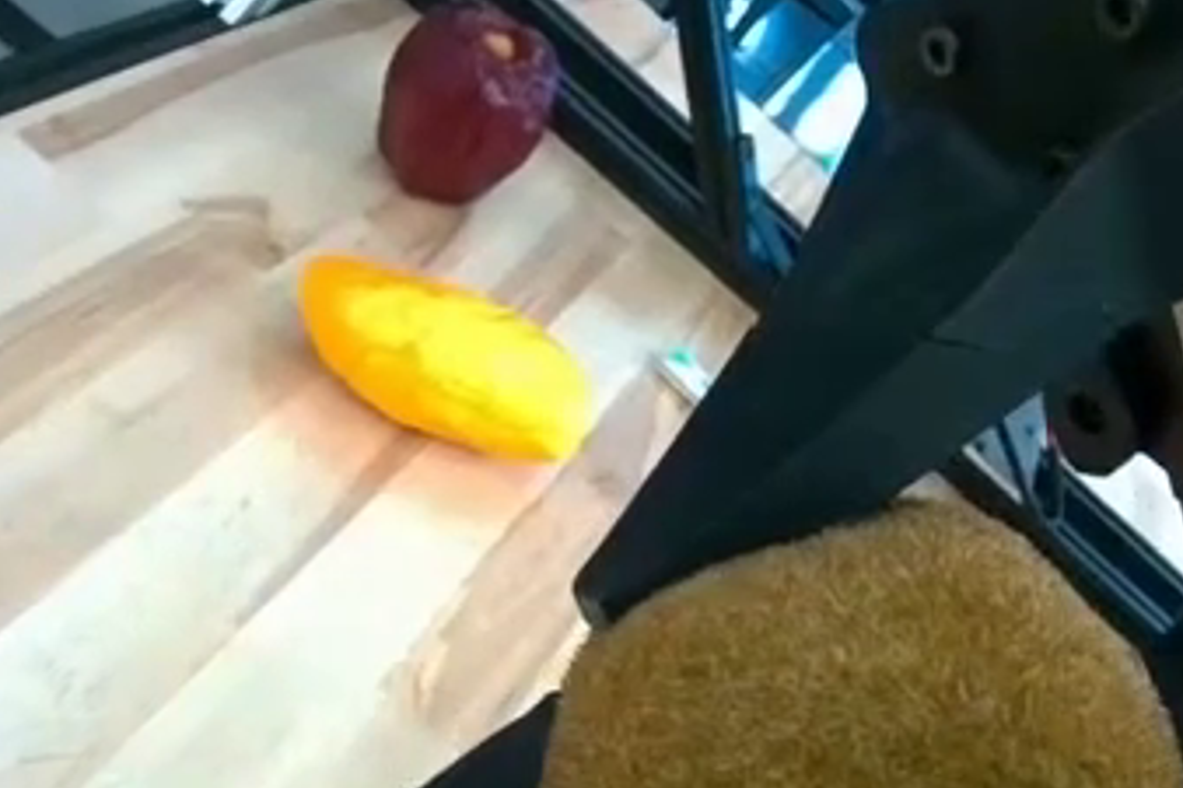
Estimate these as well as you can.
How wide does the hand have to open to take the red apple at (467,103)? [cm] Answer in a sentence. My estimate is 6.7 centimeters.
the depth at the red apple at (467,103)? [cm] Tell me briefly. 46.8 centimeters or so.
